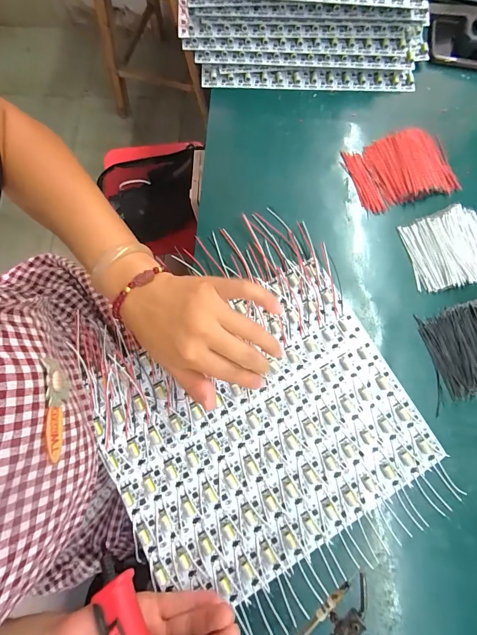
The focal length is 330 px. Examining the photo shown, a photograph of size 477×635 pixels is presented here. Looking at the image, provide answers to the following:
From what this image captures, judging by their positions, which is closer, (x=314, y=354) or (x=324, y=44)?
(x=314, y=354)

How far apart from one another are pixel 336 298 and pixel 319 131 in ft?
0.736

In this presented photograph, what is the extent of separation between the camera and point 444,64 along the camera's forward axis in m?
0.426

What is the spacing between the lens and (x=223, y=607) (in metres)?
0.267

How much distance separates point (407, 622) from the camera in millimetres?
304

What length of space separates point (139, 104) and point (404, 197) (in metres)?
1.366

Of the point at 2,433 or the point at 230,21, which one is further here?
the point at 230,21

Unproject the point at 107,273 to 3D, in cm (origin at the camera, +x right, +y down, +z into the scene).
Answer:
(-11.6, -4.1, 29.7)

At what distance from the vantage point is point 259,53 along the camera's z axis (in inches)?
16.00

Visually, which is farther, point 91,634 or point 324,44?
point 324,44

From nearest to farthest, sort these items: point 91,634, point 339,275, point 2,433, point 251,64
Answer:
point 2,433 < point 91,634 < point 339,275 < point 251,64

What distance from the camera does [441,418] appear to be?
340 millimetres

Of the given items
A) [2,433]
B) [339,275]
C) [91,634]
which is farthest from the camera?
[339,275]

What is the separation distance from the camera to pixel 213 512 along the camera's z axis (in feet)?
1.051

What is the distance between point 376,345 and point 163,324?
0.745ft

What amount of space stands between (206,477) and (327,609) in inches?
5.32

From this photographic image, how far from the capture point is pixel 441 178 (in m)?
0.381

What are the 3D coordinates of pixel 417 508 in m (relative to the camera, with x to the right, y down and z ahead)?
(0.172, 0.182, 0.321)

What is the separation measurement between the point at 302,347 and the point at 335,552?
189mm

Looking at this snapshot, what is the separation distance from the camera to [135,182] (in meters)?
0.678

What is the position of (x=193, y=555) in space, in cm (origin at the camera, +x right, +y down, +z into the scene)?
(-4.0, 21.4, 31.3)

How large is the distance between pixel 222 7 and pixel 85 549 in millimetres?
675

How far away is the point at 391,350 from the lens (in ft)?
1.161
